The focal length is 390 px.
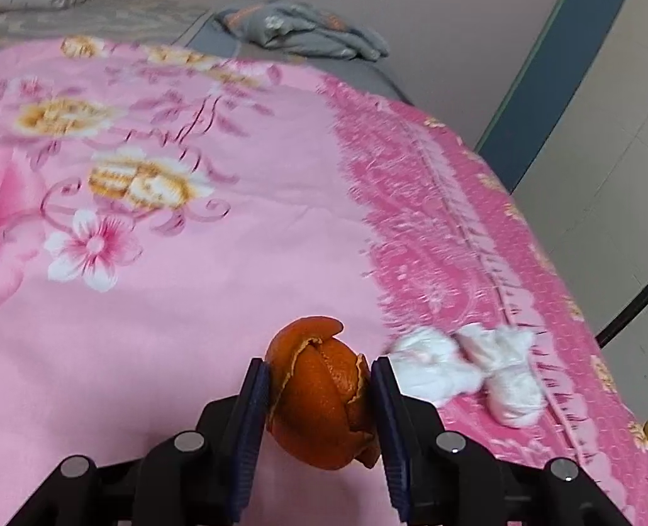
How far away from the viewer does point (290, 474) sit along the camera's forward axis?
155 millimetres

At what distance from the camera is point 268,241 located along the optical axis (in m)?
0.268

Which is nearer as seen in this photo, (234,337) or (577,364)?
(234,337)

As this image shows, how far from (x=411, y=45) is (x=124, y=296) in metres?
1.603

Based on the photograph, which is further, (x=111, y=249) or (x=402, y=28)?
(x=402, y=28)

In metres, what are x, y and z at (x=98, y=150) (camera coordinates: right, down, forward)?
(-0.187, -0.094, 0.272)

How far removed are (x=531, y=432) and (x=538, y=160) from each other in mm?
1407

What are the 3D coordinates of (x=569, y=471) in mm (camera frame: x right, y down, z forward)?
(53, 45, 62)

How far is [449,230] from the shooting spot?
38.0 centimetres

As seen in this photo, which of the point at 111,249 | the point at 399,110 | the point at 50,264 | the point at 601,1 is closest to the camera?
the point at 50,264

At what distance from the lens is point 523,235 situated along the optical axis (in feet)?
1.504

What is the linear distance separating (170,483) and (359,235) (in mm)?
266

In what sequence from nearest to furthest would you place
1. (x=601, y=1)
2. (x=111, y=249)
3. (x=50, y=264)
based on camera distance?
(x=50, y=264) → (x=111, y=249) → (x=601, y=1)

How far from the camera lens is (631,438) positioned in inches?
9.71

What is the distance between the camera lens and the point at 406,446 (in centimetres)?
7.6

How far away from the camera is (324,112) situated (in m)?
0.502

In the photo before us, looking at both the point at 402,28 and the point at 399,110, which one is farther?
the point at 402,28

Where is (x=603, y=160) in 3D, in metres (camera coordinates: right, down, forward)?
(0.924, -0.345, 1.005)

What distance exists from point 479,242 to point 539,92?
4.575 feet

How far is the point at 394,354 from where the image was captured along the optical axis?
7.97 inches

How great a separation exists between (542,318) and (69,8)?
146.1 cm

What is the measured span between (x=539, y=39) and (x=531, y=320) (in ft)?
5.482

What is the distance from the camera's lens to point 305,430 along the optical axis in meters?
0.106
